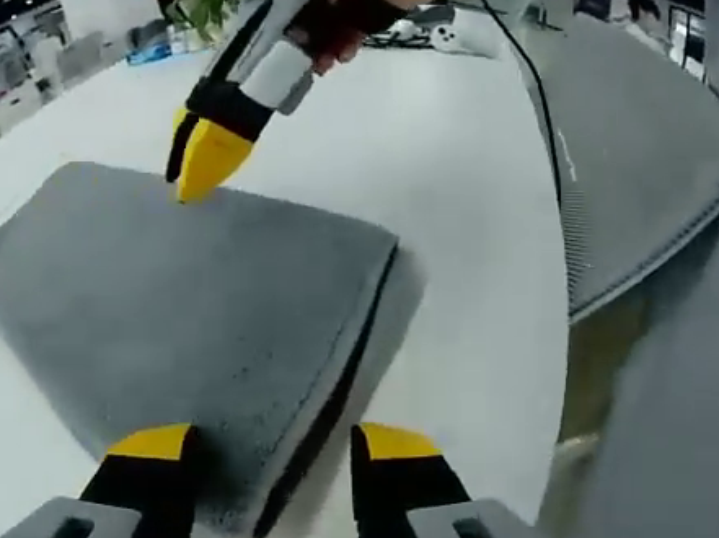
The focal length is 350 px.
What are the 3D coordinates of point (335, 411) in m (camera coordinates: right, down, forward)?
(-0.009, 0.064, 0.146)

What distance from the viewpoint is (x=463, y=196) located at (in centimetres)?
25.1

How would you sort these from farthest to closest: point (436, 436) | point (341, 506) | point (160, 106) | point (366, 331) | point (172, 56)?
1. point (172, 56)
2. point (160, 106)
3. point (366, 331)
4. point (436, 436)
5. point (341, 506)

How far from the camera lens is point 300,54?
137mm

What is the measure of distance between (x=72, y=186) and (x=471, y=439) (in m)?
0.368

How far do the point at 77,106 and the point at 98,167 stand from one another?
0.506 meters

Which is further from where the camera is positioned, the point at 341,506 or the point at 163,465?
the point at 341,506

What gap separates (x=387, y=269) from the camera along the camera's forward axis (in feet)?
0.629

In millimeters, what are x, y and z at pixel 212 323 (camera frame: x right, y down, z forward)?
(-68, 26, 150)

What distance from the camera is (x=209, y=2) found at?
0.516 meters

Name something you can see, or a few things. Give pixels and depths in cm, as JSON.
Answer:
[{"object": "grey towel", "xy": [181, 323], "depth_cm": 15.0}, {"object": "white worktop", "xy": [467, 201], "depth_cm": 24.7}]

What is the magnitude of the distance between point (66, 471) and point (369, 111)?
40.2 centimetres

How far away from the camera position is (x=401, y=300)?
0.616ft

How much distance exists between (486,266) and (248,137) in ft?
0.514

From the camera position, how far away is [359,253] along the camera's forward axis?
0.584 ft

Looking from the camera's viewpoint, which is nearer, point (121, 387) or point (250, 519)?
point (250, 519)

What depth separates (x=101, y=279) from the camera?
16.6cm

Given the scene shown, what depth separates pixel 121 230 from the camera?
19.3cm
